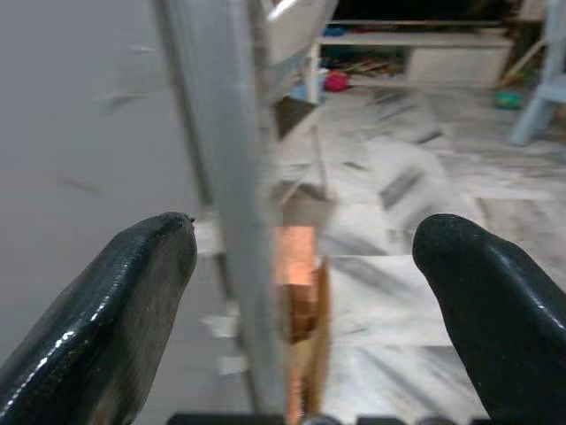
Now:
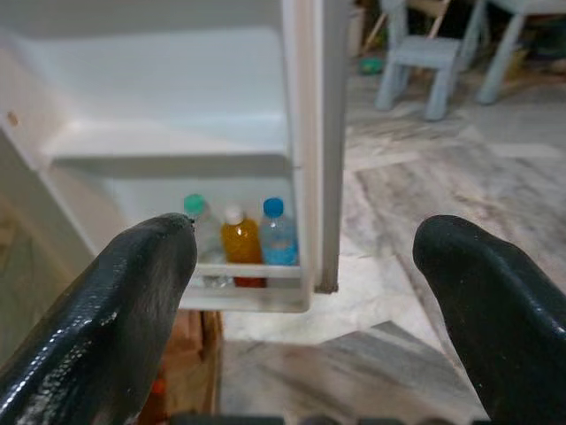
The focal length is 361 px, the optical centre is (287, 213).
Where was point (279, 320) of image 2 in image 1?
[383, 313]
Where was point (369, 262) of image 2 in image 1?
hidden
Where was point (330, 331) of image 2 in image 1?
[434, 338]
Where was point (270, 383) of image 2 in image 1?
[368, 367]
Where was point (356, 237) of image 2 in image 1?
hidden
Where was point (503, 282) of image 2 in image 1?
on the gripper
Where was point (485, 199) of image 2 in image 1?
out of view
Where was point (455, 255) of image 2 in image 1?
on the gripper
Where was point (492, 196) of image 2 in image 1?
out of view
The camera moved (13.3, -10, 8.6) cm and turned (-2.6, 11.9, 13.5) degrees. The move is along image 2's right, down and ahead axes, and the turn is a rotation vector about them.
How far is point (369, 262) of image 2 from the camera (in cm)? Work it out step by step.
Match in image 1: hidden, so can't triangulate
Estimated depth ~ 108.7 cm
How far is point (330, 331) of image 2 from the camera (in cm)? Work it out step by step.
Match in image 1: (434, 338)
Lens distortion: small
With the camera's turn undone = (434, 338) rotated by (2.6, -11.9, -13.5) degrees = (372, 286)
Parallax in y = 286 - 331 = -45 px
Pixels from centre = 286 - 213 = 73 px
Depth = (focal length * move down - pixels from centre * move ahead) / parallax = (361 * (-10) - 73 * 8.6) / (-45) = (-3610 - 627.8) / (-45) = -4237.8 / (-45) = 94.2 cm
